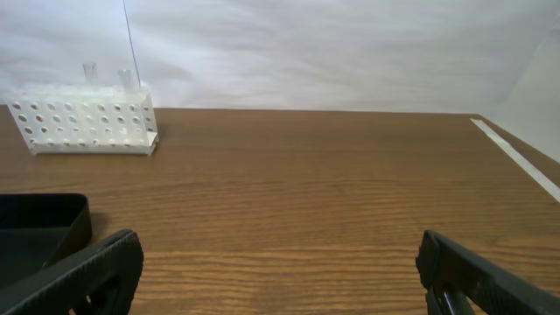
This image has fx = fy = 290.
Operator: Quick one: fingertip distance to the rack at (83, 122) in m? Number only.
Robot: 0.434
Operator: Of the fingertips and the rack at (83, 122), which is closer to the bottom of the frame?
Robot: the fingertips
